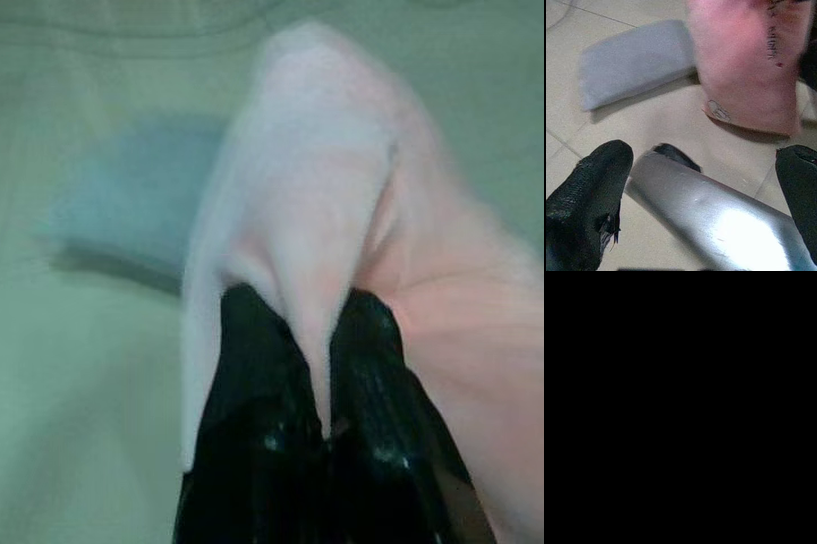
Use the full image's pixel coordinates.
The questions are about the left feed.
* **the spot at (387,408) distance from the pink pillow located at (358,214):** 37 mm
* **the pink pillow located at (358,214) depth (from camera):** 84 mm
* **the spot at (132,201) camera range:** 544 mm
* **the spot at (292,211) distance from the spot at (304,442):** 41 mm
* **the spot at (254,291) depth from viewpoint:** 75 mm
